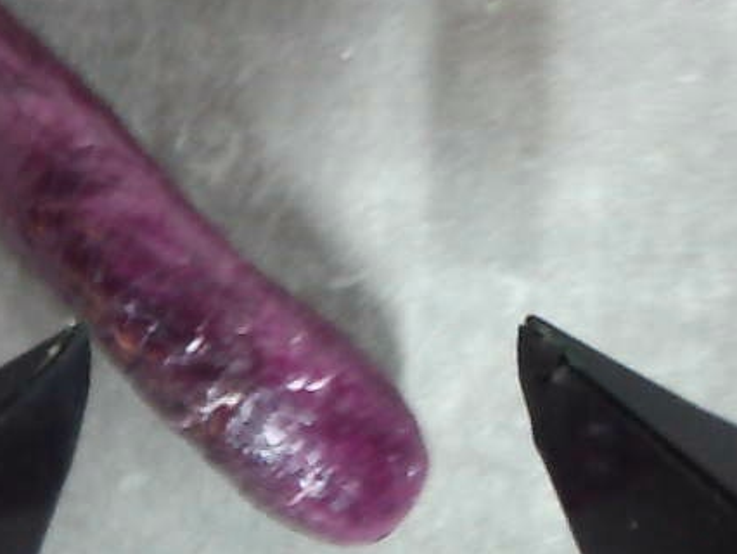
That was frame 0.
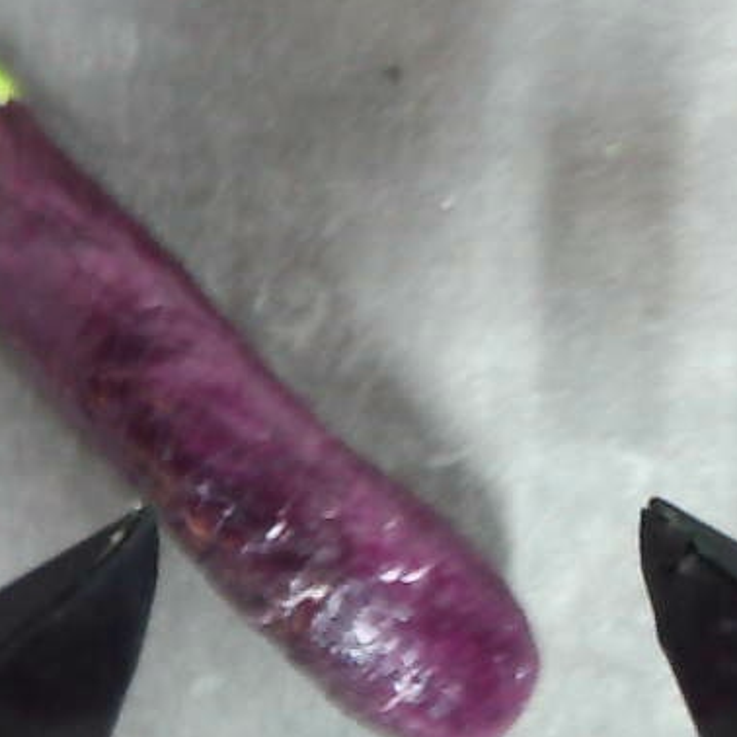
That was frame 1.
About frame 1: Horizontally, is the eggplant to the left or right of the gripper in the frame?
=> left
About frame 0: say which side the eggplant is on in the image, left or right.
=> left
